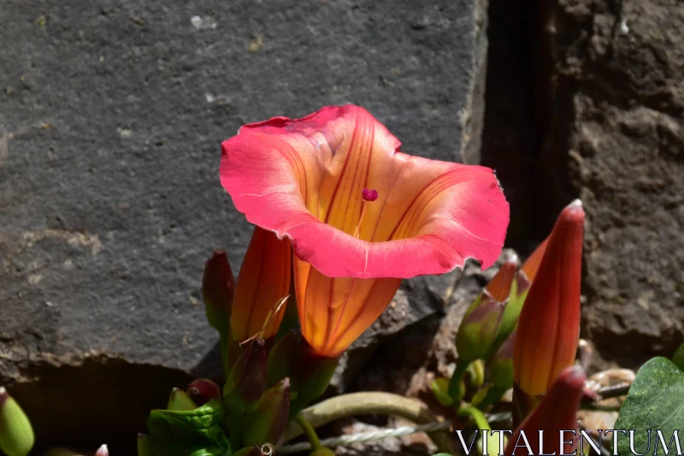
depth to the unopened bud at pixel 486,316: 22.6 cm
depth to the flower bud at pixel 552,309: 20.3 cm
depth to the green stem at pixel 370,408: 24.4 cm
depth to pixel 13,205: 23.9 cm
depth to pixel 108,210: 24.1 cm
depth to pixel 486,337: 22.7 cm
